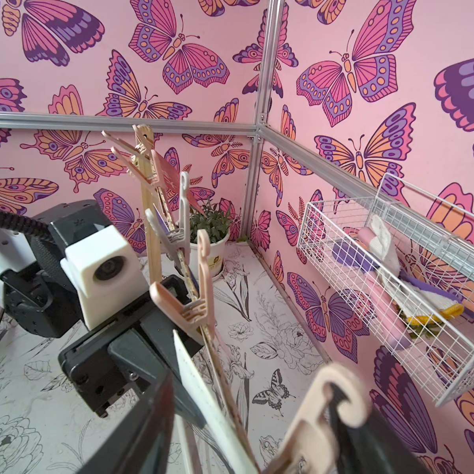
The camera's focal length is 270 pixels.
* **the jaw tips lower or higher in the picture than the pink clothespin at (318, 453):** higher
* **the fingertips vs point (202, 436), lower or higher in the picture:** higher
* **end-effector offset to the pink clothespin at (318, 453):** 2 centimetres right / 0 centimetres down / 2 centimetres back
